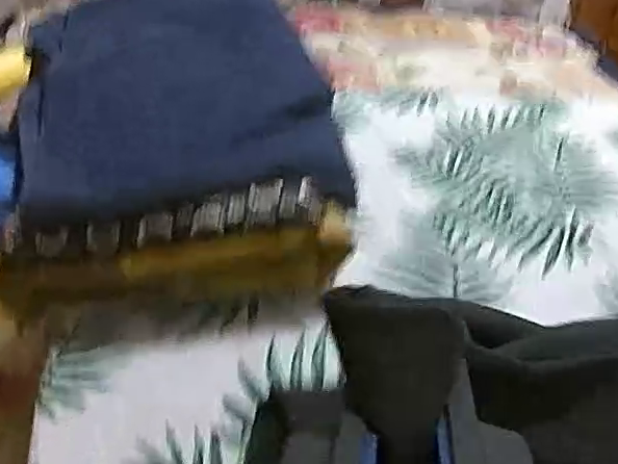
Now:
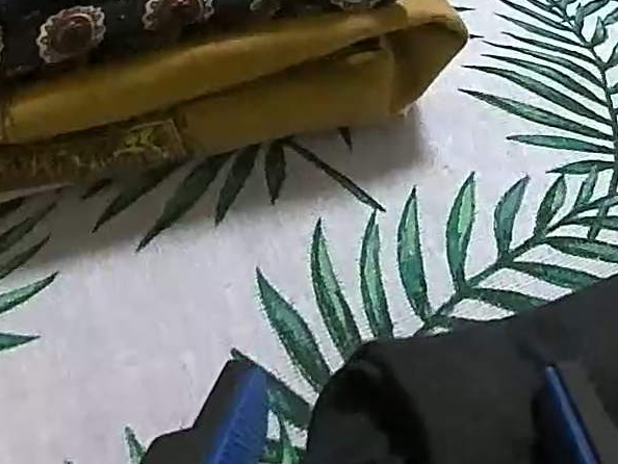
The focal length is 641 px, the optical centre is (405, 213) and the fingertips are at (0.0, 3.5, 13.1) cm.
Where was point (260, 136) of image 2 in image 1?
[244, 290]
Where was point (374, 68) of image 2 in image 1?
[305, 260]
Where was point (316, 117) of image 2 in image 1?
[275, 282]
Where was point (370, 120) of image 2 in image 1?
[304, 286]
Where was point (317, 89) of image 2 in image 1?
[275, 269]
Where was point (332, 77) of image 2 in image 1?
[283, 264]
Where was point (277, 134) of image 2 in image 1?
[253, 290]
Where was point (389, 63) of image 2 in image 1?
[314, 259]
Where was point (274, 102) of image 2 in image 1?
[252, 274]
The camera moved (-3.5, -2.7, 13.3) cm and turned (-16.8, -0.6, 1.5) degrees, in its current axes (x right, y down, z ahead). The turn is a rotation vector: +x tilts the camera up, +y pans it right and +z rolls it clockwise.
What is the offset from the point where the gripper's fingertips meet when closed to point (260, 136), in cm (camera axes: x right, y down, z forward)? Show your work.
In image 1: (244, 290)
Lens distortion: too large to triangulate
Estimated depth ≈ 15.1 cm
Right of the camera = (x − centre x) × depth ÷ focal length = (260 − 405) × 15.1 ÷ 641 = -3.4 cm
Down from the camera = (y − centre y) × depth ÷ focal length = (136 − 213) × 15.1 ÷ 641 = -1.8 cm
From the fingertips = (right, down, depth) − fingertips = (-3.4, -1.8, 15.1) − (0.0, 3.5, 13.1) = (-3.4, -5.3, 2.0) cm
Would closing now pinch that exact spot? no
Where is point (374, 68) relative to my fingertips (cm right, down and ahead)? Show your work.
In image 1: (305, 260)
Lens distortion: small
Without the rotation = (305, 260) rotated by (16.8, 0.6, -1.5) degrees = (309, 72)
Parallax in x = 309 − 374 = -65 px
Pixels from centre = 309 − 405 = -96 px
Depth = (focal length × move right − pixels from centre × move ahead) ÷ parallax = (641 × (-3.5) − (-96) × 13.3) ÷ (-65) = (-2243.5 − (-1276.8)) ÷ (-65) = -966.7 ÷ (-65) = 14.9 cm
Right of the camera = (x − centre x) × depth ÷ focal length = (374 − 405) × 14.9 ÷ 641 = -0.7 cm
Down from the camera = (y − centre y) × depth ÷ focal length = (68 − 213) × 14.9 ÷ 641 = -3.4 cm
From the fingertips = (right, down, depth) − fingertips = (-0.7, -3.4, 14.9) − (0.0, 3.5, 13.1) = (-0.7, -6.9, 1.8) cm
Would closing now pinch that exact spot? no
